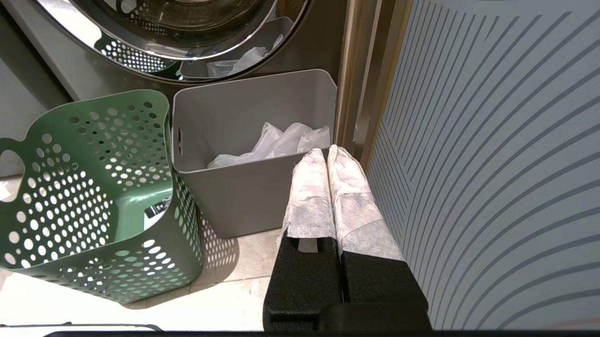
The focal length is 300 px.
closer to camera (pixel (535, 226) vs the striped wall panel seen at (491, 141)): pixel (535, 226)
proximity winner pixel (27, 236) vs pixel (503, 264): pixel (503, 264)
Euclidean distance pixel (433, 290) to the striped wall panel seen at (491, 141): 181 millimeters
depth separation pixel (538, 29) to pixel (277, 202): 514 millimeters
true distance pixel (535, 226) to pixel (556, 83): 84 millimeters
